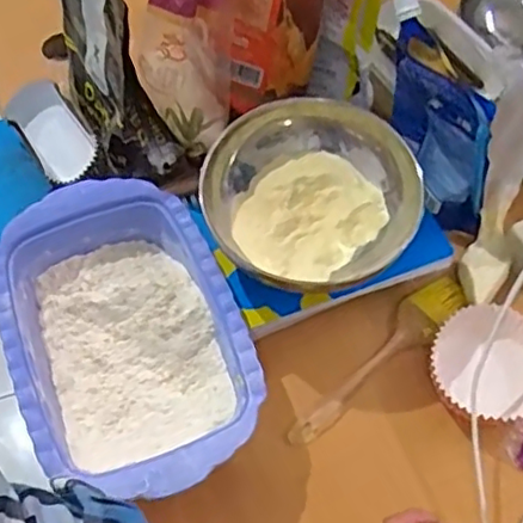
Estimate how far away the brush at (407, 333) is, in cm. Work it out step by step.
Opposite edges: (455, 278), (294, 444)
Physical size across the line of sight ≈ 19.5 cm
Size in the image = √((455 − 294)² + (444 − 278)²) = 231 px
Focal length ≈ 690 px
Distance = focal length × physical size / size in the image = 690 × 19.5 / 231 = 58.2 cm
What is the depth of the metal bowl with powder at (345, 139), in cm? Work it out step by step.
Opposite edges: (198, 194), (424, 194)
Physical size across the line of sight ≈ 18.6 cm
Size in the image = 424 − 198 = 226 px
Distance = focal length × physical size / size in the image = 690 × 18.6 / 226 = 56.8 cm
